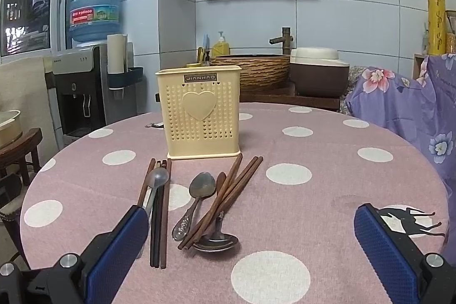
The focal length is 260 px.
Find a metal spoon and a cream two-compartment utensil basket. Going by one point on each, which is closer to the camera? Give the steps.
Metal spoon: pixel (202, 187), depth ≈ 33.4 cm
Cream two-compartment utensil basket: pixel (198, 98), depth ≈ 41.4 cm
Compare the depths: 33.4 < 41.4
Answer: metal spoon
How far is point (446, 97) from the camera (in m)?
0.832
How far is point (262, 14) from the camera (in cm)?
132.4
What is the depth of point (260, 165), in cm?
42.3
